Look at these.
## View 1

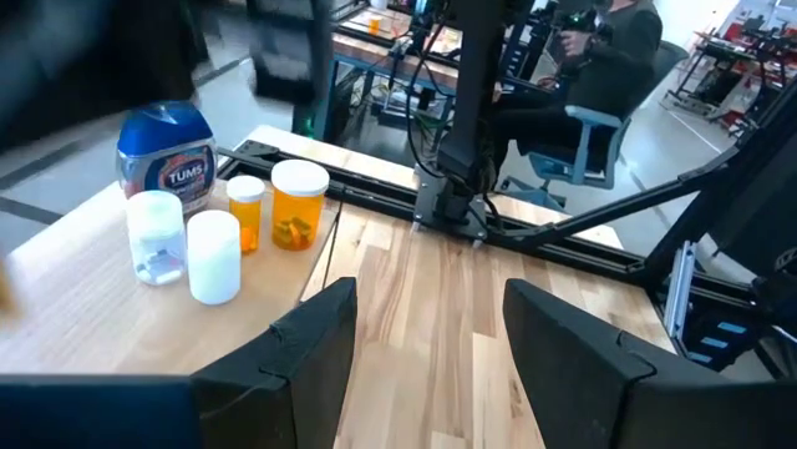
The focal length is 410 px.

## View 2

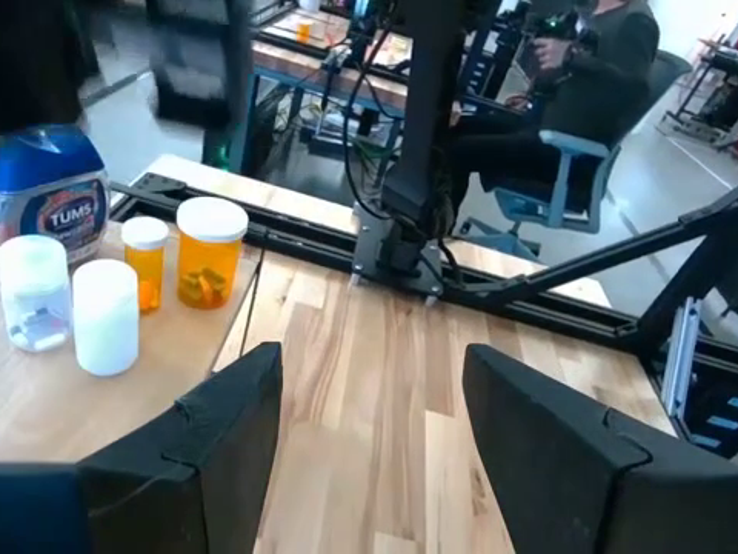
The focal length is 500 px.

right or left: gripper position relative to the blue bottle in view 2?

Right.

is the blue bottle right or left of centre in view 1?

Left.

